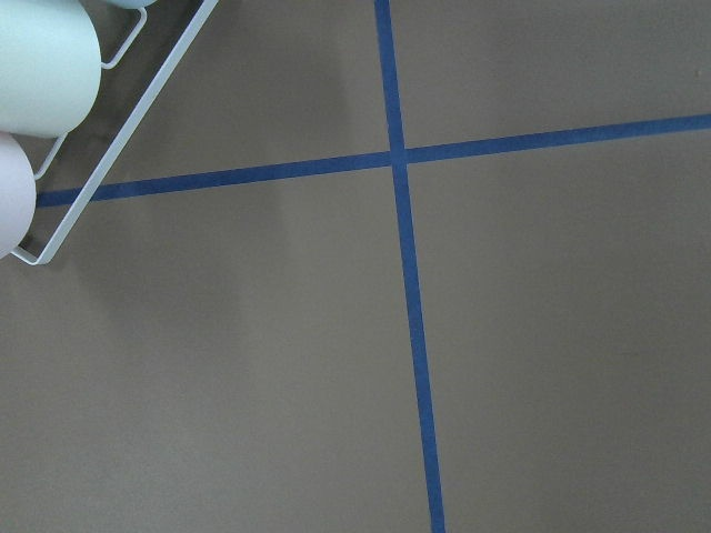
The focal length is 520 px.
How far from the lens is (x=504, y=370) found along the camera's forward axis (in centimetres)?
36.1

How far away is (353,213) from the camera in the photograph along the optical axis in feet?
1.156

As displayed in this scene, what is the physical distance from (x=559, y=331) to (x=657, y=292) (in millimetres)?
73

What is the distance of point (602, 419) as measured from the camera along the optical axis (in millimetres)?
364

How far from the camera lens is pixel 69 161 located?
0.347 meters

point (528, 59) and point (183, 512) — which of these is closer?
point (528, 59)

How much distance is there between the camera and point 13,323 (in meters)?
0.356

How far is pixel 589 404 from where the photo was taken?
14.30 inches

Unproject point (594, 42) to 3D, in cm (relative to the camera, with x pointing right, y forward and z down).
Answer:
(16.0, 34.5, -15.2)

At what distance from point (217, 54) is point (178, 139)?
6.2 centimetres

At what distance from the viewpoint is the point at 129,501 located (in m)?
0.367

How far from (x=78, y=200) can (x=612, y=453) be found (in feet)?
1.329

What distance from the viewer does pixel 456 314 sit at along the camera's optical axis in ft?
1.175

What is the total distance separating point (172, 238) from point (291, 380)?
0.418 feet

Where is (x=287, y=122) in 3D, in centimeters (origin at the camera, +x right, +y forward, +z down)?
(-4.6, 34.7, -9.9)

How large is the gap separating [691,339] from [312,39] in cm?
33.2

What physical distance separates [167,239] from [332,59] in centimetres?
16.5

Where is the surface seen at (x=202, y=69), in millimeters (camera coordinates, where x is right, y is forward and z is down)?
(-102, 344, -133)

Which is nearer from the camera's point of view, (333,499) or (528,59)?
(528,59)

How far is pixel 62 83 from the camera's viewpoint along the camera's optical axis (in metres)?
0.245
